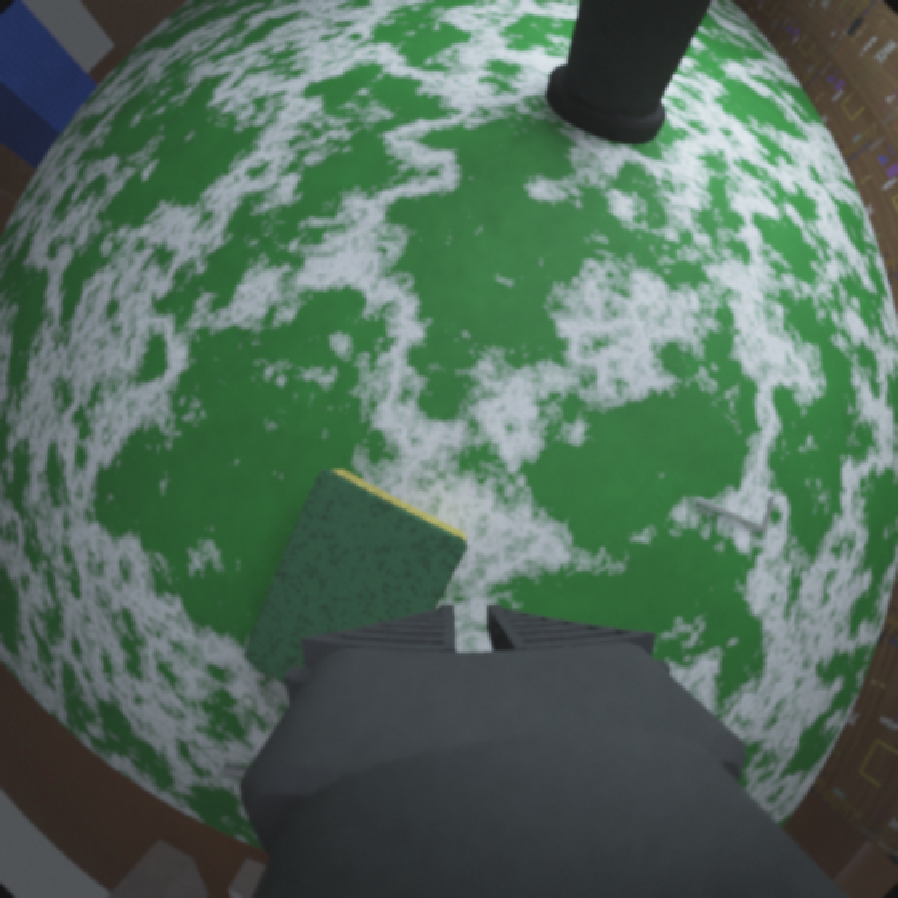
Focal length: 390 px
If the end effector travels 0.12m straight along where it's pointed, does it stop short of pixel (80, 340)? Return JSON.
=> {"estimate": false}
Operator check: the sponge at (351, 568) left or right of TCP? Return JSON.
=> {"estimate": "left"}
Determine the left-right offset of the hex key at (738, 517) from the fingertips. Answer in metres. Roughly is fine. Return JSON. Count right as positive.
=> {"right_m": 0.15}
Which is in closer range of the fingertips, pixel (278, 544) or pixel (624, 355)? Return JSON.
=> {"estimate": "pixel (278, 544)"}
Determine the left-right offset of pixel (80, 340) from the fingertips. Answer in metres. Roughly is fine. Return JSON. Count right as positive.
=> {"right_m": -0.29}
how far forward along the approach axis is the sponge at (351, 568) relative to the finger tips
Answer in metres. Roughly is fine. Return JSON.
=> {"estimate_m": 0.02}
